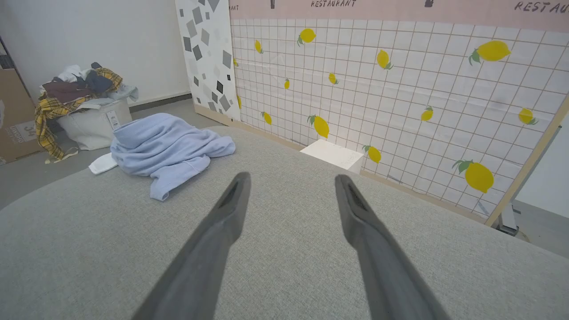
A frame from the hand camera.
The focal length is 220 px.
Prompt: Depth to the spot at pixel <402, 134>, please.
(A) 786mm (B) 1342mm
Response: A

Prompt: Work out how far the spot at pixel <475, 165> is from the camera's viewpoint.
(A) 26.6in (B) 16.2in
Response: A

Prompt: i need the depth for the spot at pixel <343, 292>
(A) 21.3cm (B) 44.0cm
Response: A

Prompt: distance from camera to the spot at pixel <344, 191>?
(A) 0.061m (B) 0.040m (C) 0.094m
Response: C

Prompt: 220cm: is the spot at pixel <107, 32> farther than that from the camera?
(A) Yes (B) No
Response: B

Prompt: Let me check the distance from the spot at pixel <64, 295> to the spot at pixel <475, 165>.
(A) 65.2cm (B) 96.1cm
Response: B

